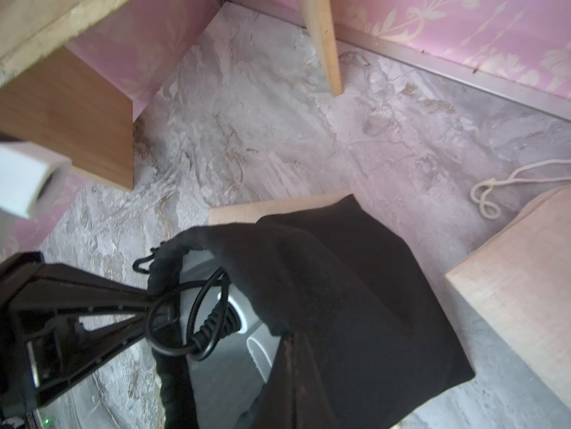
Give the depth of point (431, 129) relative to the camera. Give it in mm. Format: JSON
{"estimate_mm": 291}

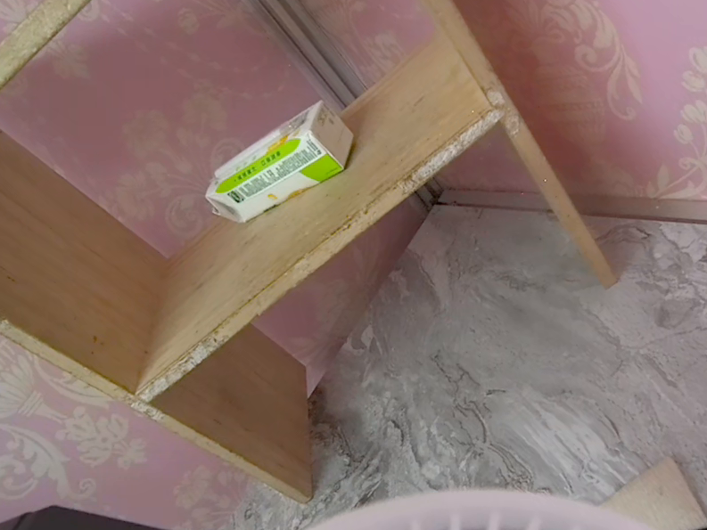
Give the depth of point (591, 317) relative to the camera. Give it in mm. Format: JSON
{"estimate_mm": 535}

